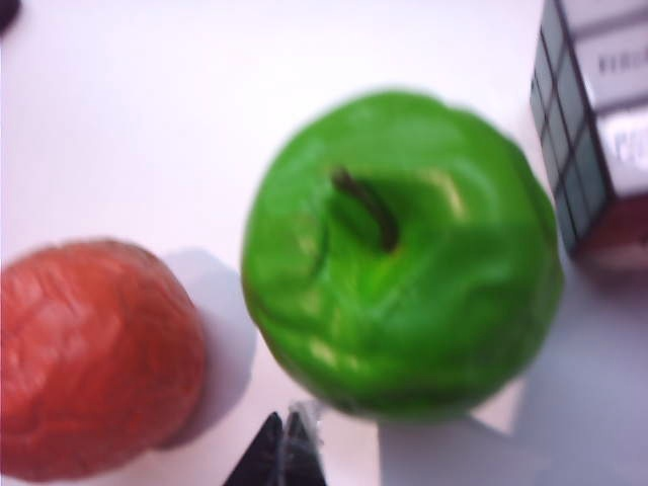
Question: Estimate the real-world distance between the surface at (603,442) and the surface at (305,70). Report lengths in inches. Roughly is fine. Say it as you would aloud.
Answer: seven inches

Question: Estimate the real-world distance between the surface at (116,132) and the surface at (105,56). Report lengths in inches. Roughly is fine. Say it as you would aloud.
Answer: two inches

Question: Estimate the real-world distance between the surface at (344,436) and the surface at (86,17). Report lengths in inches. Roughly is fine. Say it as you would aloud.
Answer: nine inches

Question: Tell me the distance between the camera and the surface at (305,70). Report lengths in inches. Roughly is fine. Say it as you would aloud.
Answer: seven inches

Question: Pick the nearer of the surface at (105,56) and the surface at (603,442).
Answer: the surface at (603,442)

